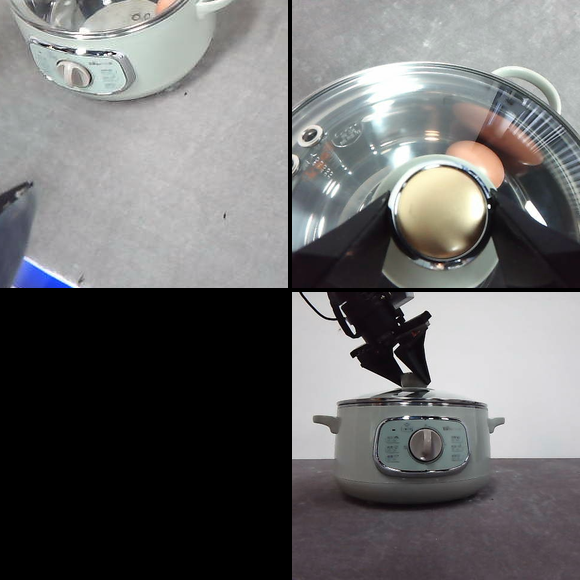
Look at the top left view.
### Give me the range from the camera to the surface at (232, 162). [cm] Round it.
48 centimetres

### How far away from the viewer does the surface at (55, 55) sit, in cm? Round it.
46 centimetres

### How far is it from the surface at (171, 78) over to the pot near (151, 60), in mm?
48 millimetres

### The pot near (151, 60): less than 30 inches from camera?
yes

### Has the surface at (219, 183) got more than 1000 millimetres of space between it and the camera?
no

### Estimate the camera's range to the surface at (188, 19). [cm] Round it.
45 centimetres

